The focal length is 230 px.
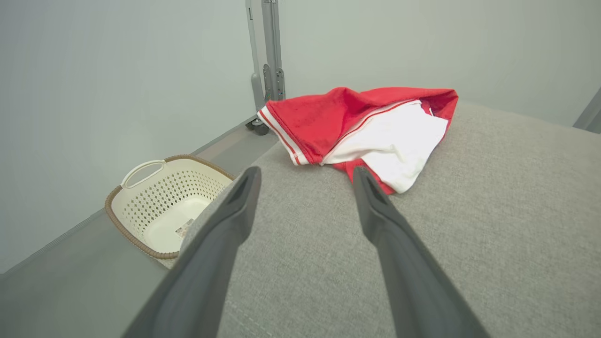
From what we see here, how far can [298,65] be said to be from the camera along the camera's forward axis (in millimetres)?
935

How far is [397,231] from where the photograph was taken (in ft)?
0.236

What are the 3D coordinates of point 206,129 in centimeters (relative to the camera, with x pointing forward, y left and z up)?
(79.4, 32.1, 11.1)

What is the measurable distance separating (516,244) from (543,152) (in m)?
0.172

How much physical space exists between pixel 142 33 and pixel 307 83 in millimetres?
587

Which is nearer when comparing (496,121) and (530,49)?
(496,121)

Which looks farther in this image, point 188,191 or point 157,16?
point 188,191

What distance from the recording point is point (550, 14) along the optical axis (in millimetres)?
487

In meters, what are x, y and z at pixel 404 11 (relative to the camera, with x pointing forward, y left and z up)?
(0.645, -0.301, 0.428)

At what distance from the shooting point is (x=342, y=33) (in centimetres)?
77.2

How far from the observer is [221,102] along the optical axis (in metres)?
0.804

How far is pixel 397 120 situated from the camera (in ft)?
0.908

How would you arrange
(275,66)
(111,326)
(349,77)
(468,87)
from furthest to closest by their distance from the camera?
1. (275,66)
2. (349,77)
3. (468,87)
4. (111,326)

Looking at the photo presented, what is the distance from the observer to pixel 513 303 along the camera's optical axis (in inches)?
6.34

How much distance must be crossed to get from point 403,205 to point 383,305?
9.7cm

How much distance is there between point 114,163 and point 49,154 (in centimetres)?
13.2

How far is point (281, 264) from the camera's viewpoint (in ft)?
0.668
